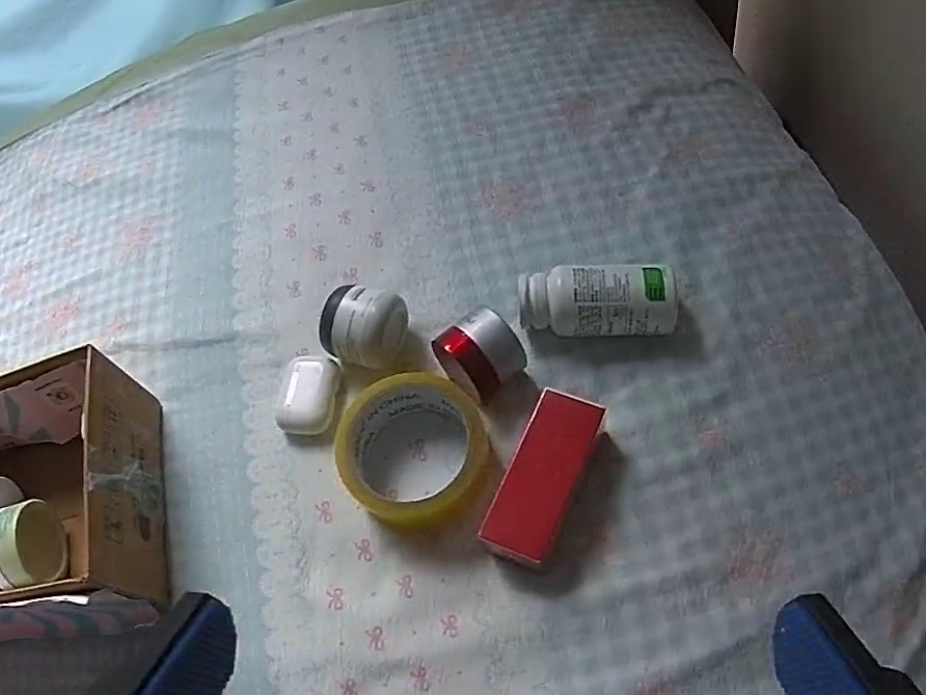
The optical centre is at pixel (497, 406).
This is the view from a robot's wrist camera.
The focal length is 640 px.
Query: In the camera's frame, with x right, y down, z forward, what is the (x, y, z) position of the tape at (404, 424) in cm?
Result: (-6.6, 0.2, 43.3)
